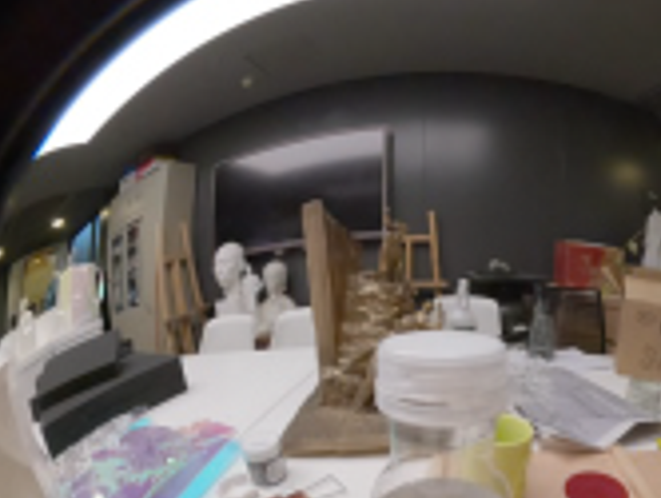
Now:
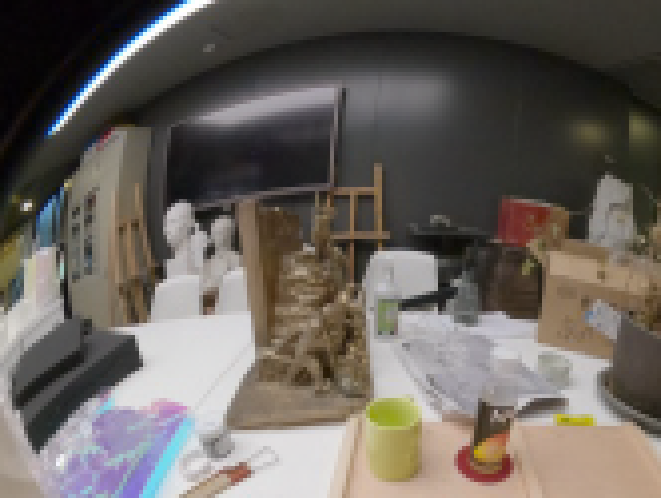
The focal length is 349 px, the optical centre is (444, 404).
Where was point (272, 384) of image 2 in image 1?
[338, 409]
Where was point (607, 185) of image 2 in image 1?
[655, 220]
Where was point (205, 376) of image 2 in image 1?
[257, 403]
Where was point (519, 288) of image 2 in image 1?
[582, 332]
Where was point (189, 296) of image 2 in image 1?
[240, 336]
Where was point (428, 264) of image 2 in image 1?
[491, 310]
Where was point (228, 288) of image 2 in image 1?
[284, 328]
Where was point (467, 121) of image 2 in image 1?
[514, 165]
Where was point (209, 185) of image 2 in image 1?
[259, 228]
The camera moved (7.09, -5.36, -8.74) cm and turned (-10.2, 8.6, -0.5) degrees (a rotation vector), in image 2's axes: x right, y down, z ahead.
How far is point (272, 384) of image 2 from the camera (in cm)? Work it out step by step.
Match in image 1: (338, 409)
Lens distortion: too large to triangulate
Depth by eye ≈ 63.0 cm
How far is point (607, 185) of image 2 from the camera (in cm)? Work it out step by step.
Match in image 1: (655, 220)
Lens distortion: too large to triangulate
Depth by eye ≈ 182.9 cm
